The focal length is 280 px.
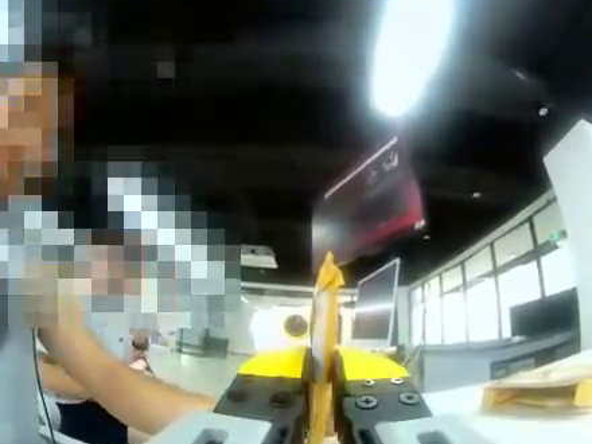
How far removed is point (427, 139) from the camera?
2348 millimetres

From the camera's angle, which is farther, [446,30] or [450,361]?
[450,361]

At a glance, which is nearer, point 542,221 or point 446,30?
point 446,30

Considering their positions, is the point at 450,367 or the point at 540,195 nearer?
the point at 450,367

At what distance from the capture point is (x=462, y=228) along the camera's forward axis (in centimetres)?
378.0

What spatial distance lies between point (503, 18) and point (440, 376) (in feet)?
10.050

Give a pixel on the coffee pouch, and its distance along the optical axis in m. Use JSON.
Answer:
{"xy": [323, 346], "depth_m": 0.106}

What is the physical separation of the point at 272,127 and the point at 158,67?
1.192 metres

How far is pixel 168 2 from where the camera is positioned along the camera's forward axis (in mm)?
1465

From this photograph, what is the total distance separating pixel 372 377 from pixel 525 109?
2.951 meters

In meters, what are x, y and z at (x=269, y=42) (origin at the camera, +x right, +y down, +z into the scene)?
(-0.226, -1.319, 1.779)

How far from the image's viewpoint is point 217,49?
1.825m

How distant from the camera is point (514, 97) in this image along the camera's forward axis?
5.826 ft

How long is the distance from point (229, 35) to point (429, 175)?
230.7cm

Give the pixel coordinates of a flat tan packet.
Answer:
[552, 389]

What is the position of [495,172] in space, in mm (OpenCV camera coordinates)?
(2151, -522, 2473)

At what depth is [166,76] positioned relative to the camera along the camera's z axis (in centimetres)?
201.5

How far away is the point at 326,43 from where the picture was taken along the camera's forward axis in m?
1.752

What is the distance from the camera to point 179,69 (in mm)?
1969
